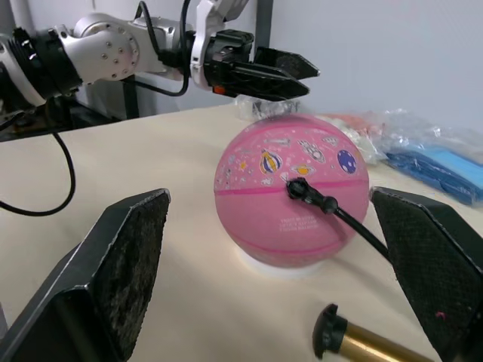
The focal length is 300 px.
Question: Give the depth of the ball relative to the camera.
Answer: Around 275 millimetres

Question: Before the grasp: does the ball fit within a 400 millimetres grip aperture? Reply YES or NO.
Answer: YES

